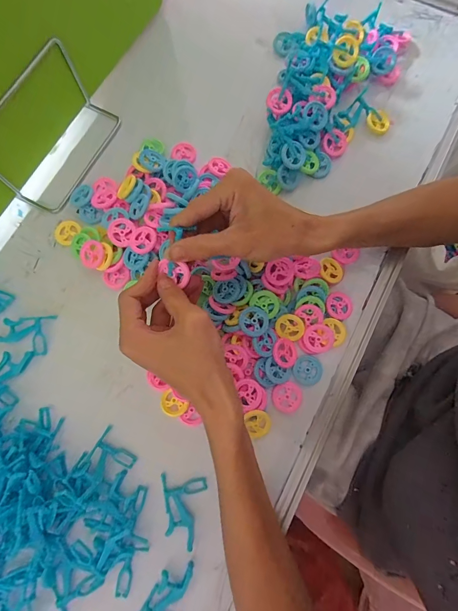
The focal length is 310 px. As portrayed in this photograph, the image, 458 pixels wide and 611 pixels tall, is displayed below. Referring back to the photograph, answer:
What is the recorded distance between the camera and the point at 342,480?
39.1 centimetres

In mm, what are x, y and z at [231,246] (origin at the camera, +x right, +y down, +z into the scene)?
(2, -47, 249)

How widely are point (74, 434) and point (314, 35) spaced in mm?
545

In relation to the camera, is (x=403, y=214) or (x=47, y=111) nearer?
(x=403, y=214)

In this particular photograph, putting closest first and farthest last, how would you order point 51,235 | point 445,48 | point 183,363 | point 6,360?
point 183,363
point 6,360
point 51,235
point 445,48

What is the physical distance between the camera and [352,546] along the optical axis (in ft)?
1.534

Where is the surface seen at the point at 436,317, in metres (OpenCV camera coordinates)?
(0.287, 0.017, 0.433)

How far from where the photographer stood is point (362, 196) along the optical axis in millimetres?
394

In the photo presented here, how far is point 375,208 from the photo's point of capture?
0.287 meters

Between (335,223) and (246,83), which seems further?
(246,83)

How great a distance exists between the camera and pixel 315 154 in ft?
1.201

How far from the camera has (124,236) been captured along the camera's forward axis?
0.335 meters

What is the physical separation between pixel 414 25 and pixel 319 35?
14.5 centimetres

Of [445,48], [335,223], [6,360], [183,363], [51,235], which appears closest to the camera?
[183,363]

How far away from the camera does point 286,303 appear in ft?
1.100

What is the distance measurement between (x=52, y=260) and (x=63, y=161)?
0.130 meters

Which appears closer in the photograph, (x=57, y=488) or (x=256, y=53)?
(x=57, y=488)

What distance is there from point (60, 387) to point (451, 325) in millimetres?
492

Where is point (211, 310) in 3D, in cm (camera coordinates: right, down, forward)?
(-1.8, 0.5, 32.2)

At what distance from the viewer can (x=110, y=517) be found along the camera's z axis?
28.4cm

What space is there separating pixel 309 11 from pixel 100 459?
0.591m

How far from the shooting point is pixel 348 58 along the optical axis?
0.366 m

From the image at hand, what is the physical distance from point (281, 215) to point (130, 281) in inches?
6.86
